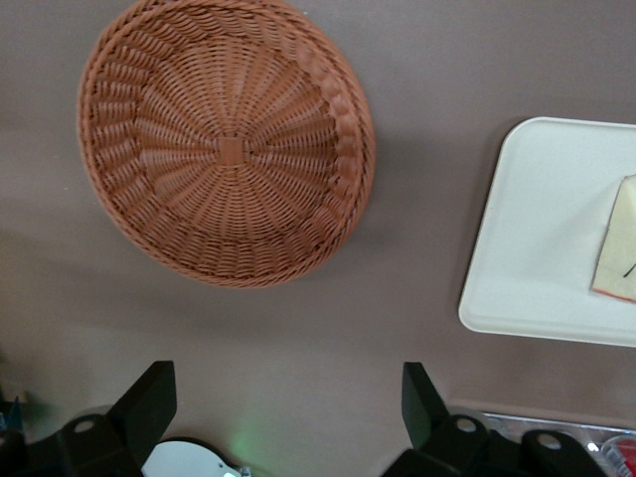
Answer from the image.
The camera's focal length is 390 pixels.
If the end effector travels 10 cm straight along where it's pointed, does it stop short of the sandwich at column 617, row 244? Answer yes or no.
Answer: Yes
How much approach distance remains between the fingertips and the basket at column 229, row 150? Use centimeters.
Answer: Approx. 27.2 cm
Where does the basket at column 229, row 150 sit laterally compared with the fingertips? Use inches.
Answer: 3.3 in to the left
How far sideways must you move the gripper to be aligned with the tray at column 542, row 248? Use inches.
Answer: 10.8 in to the right
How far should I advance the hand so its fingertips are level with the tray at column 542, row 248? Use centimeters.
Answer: Approx. 28.9 cm
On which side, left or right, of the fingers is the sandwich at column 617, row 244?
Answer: Right
